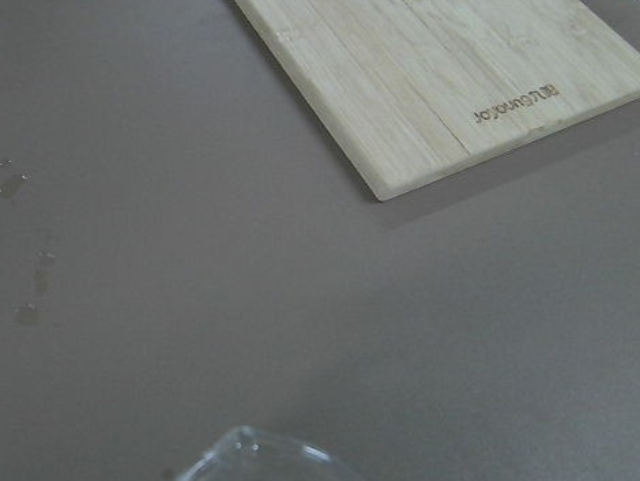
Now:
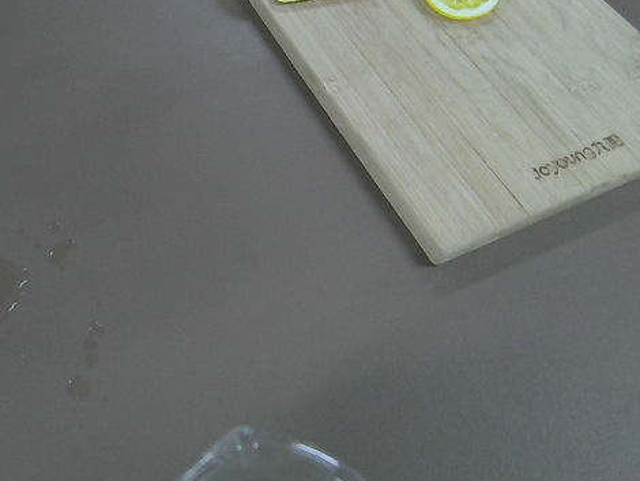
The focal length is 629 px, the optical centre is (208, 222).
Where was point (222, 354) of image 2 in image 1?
[173, 283]
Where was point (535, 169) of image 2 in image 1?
[476, 114]
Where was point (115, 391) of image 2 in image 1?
[64, 317]
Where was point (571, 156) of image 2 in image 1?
[509, 102]
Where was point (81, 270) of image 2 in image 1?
[31, 204]
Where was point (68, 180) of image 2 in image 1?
[21, 120]
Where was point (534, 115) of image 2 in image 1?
[476, 66]
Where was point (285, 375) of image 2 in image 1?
[234, 302]
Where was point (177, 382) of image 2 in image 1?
[127, 308]
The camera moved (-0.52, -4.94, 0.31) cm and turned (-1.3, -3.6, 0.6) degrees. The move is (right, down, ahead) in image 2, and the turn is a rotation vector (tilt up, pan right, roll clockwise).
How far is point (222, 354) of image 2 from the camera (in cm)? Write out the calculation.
Same point in image 1: (173, 283)
Lens distortion: small
With the camera's turn undone = (173, 283) rotated by (1.3, 3.6, -0.6) degrees = (213, 269)
Shift in y = 269 - 354 = -85 px
Pixels from centre = 269 - 222 = 47 px
Depth = (focal length * move down - pixels from centre * move ahead) / shift = (629 * (-4.94) - 47 * 0.31) / (-85) = (-3107.26 - 14.57) / (-85) = -3121.83 / (-85) = 36.7 cm
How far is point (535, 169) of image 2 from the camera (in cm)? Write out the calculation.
Same point in image 1: (476, 114)
Lens distortion: small
With the camera's turn undone = (476, 114) rotated by (1.3, 3.6, -0.6) degrees = (524, 93)
Shift in y = 93 - 169 = -76 px
Pixels from centre = 93 - 222 = -129 px
Depth = (focal length * move down - pixels from centre * move ahead) / shift = (629 * (-4.94) - (-129) * 0.31) / (-76) = (-3107.26 - (-39.99)) / (-76) = -3067.27 / (-76) = 40.4 cm
